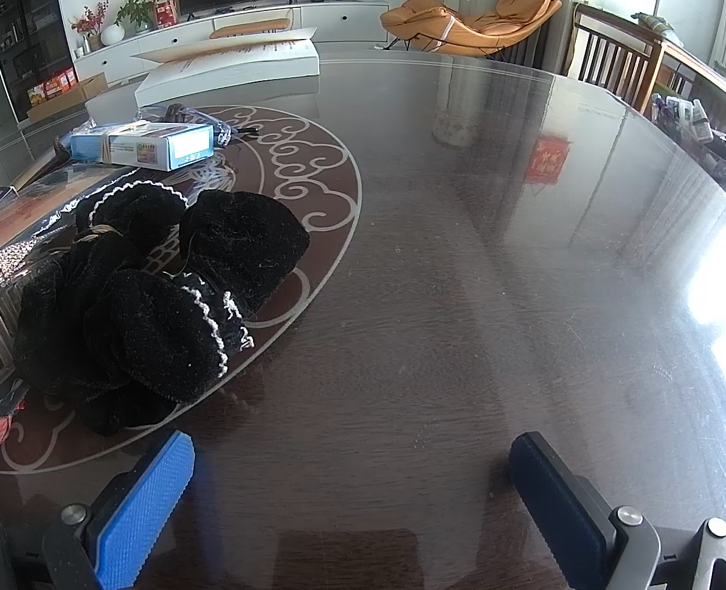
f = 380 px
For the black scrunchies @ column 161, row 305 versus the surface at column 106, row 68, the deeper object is the surface at column 106, row 68.
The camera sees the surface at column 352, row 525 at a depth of 4 inches.
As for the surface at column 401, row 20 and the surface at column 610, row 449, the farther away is the surface at column 401, row 20.
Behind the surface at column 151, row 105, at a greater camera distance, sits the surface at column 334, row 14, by 66 inches.
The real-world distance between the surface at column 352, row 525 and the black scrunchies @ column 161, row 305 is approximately 3 inches.
